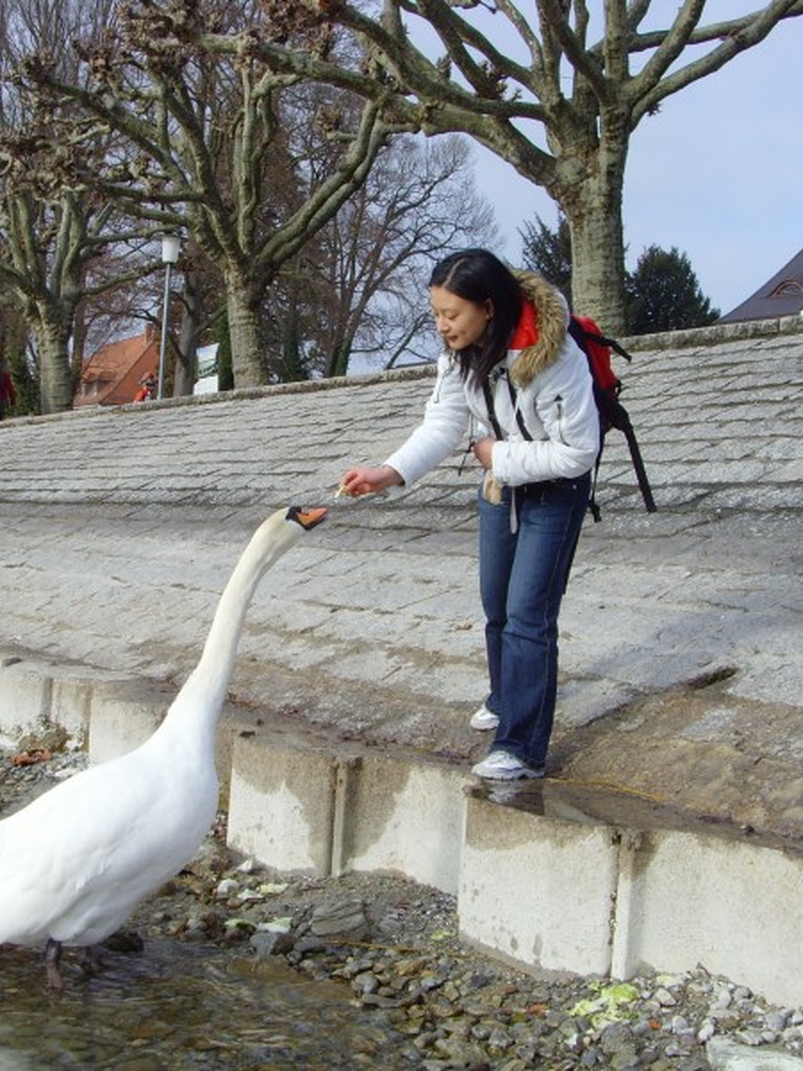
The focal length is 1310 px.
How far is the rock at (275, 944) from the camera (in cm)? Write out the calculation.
Opposite edges: (250, 940), (293, 946)
True span ≈ 15.0 cm
Span in pixels = √((293 - 250)² + (946 - 940)²) = 43 px
Depth = focal length × true span / span in pixels = 1310 × 15.0 / 43 = 457.0 cm
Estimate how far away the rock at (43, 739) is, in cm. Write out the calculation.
Opposite edges: (22, 736), (69, 738)
True span ≈ 25.7 cm
Span in pixels = √((69 - 22)² + (738 - 736)²) = 47 px
Depth = focal length × true span / span in pixels = 1310 × 25.7 / 47 = 716.3 cm
